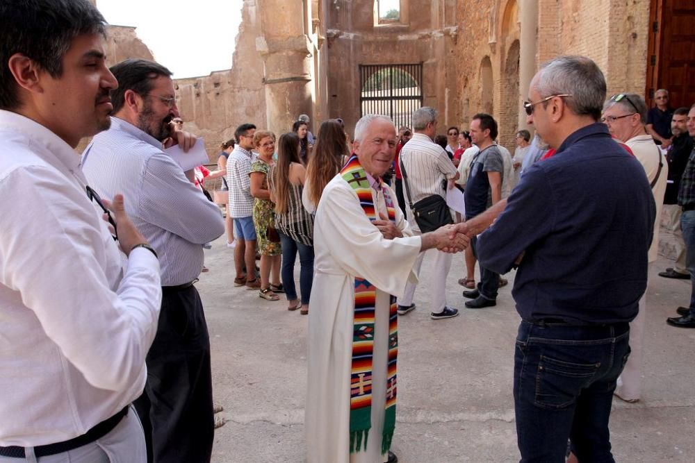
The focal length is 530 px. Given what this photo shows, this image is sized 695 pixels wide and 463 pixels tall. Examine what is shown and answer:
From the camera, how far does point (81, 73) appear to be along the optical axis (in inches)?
46.9

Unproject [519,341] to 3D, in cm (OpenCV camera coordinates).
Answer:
(71, 45, 217)

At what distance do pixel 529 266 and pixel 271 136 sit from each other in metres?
4.75

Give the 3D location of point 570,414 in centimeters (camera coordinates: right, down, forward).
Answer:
(89, 73, 211)

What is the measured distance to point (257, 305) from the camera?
21.0ft

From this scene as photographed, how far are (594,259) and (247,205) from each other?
5310 mm

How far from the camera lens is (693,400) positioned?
381 centimetres

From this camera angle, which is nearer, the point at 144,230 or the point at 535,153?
the point at 144,230

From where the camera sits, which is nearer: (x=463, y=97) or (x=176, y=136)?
(x=176, y=136)

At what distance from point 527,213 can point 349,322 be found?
1.18 m

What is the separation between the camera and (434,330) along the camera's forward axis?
5387mm

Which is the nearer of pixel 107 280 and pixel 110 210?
pixel 107 280

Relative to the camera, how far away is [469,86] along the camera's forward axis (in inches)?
779

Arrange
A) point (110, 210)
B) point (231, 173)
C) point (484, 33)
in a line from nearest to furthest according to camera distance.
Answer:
1. point (110, 210)
2. point (231, 173)
3. point (484, 33)

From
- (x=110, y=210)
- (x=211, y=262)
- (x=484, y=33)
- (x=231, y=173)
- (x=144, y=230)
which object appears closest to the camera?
(x=110, y=210)

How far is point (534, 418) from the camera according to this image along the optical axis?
211 centimetres

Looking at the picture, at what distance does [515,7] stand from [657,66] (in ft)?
21.6

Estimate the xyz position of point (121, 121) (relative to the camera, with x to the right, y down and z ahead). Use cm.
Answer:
(-100, -49, 234)

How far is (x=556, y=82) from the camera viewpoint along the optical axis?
2.04 m

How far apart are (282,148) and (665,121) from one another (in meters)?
6.79

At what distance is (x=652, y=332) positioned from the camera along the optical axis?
5.09 meters

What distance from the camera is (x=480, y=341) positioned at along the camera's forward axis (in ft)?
16.5

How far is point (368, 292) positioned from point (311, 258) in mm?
3139
